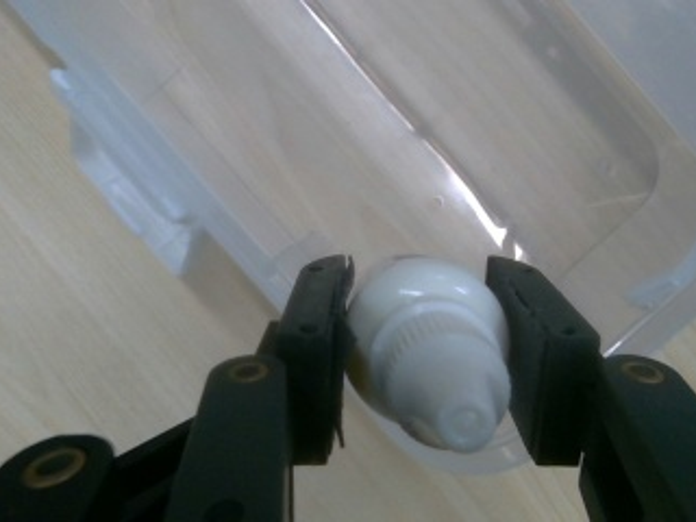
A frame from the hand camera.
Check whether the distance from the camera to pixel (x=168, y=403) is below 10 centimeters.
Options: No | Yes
No
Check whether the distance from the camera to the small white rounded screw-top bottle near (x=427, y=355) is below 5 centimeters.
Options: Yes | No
No
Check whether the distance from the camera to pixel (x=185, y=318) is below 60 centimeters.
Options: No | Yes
Yes
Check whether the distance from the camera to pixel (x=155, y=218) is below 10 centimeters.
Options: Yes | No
No
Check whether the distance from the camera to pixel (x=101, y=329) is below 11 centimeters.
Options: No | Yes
No
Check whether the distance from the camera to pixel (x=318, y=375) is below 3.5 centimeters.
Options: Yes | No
No
